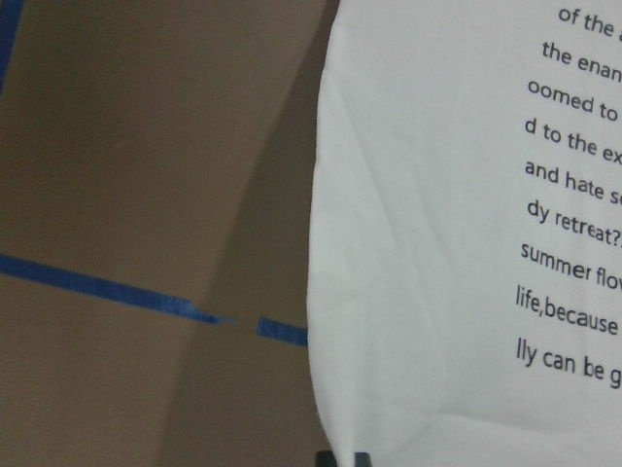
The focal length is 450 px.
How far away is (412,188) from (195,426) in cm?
17.2

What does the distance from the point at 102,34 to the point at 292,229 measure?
0.443 ft

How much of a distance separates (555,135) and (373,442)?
187 millimetres

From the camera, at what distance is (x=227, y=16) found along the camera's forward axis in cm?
22.9

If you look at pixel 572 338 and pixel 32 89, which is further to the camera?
pixel 572 338

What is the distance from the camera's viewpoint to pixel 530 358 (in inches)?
9.40

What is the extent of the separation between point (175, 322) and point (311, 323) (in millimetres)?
89

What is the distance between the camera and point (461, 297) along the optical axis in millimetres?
234

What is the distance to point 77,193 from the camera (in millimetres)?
228

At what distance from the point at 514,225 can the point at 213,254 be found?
6.40 inches

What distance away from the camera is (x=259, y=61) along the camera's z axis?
23.2 cm

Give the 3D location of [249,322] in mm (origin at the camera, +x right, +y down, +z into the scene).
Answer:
(-33, 46, 242)

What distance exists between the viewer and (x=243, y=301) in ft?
0.789

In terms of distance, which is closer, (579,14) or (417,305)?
(417,305)

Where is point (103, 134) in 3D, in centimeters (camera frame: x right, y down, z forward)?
(-10.5, -5.1, 22.7)

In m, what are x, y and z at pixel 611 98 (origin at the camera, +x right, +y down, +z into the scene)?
(0.167, -0.076, 0.250)

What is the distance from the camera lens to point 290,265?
0.792 ft

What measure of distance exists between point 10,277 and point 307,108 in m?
0.174

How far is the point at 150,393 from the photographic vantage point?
24.0cm

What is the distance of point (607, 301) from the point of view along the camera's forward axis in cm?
25.2
